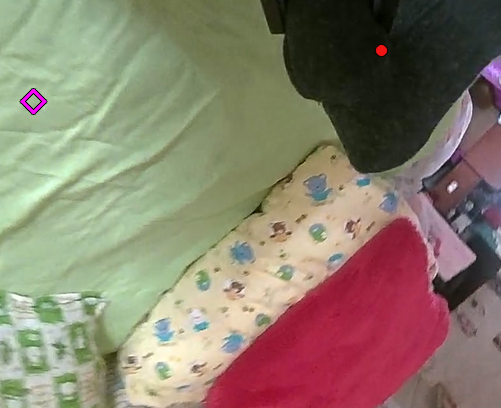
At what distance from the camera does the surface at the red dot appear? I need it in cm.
10.0 cm.
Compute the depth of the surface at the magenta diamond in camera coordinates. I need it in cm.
25.3 cm.
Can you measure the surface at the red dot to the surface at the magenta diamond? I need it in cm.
24.9 cm.
